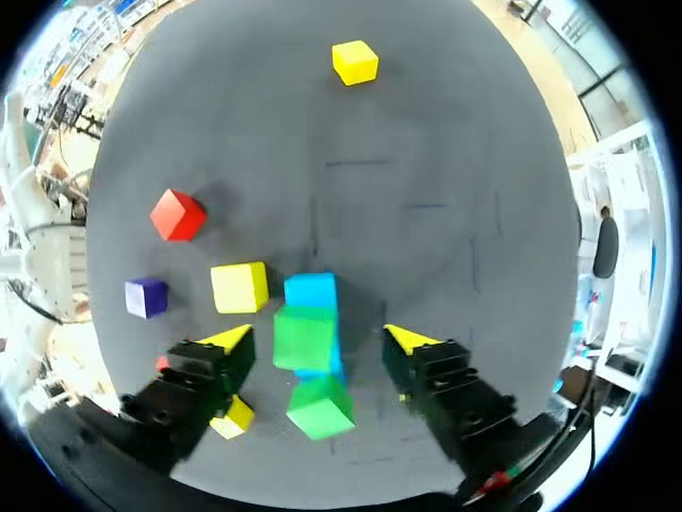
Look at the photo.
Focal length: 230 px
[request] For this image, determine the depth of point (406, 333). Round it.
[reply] About 0.09 m
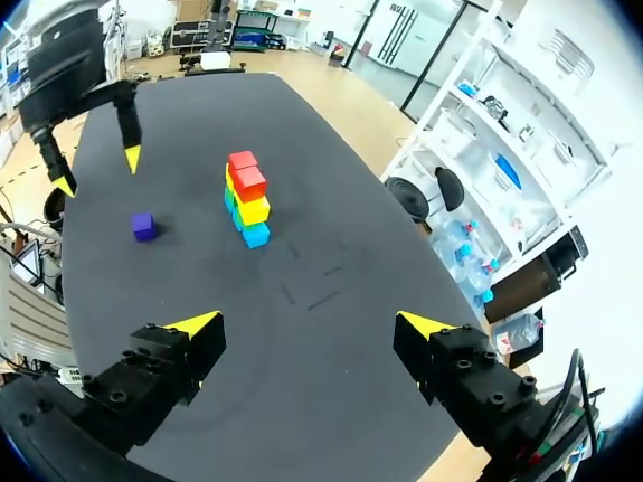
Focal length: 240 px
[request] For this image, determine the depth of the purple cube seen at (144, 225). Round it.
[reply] About 0.26 m
